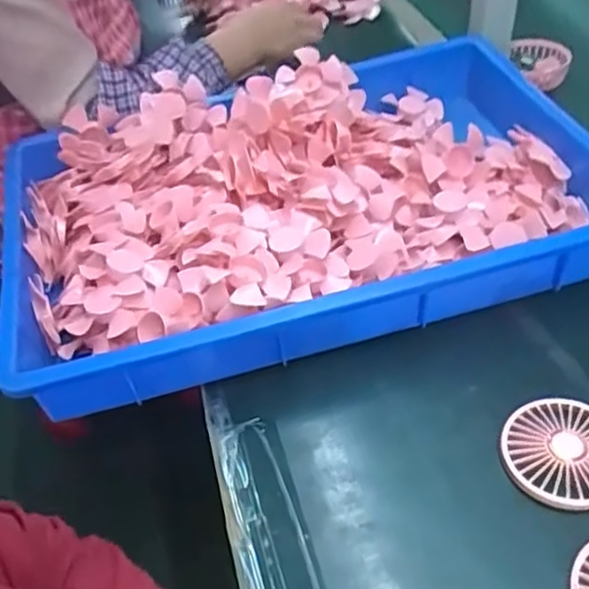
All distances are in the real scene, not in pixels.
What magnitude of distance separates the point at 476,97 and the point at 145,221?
457mm

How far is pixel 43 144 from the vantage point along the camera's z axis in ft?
2.436

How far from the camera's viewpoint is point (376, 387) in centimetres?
53.3

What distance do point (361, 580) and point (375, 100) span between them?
0.565 m

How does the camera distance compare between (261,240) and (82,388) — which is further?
(261,240)

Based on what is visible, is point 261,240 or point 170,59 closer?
point 261,240

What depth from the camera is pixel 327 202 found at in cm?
59.8

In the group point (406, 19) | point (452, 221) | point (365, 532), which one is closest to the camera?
point (365, 532)

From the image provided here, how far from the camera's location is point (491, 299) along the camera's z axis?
578 mm

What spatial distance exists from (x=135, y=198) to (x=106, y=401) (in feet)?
0.736

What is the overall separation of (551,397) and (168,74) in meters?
0.546

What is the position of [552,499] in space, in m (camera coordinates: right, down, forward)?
(0.179, 0.142, 0.446)

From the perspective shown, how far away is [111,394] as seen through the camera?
51.7cm

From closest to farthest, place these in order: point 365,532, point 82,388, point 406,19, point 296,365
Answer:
point 365,532 → point 82,388 → point 296,365 → point 406,19

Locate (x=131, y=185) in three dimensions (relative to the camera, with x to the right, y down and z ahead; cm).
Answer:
(-17.0, -11.3, 69.0)

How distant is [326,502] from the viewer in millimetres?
470

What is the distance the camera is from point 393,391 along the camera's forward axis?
0.529 metres

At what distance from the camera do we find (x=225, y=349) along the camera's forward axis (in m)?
0.512

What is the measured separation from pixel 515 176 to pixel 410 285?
219mm

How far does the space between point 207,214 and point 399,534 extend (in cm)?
32.3

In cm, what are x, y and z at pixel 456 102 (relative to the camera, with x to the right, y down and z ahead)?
(20.1, -23.8, 83.5)

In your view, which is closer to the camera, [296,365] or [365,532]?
[365,532]

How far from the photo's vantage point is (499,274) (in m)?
0.543
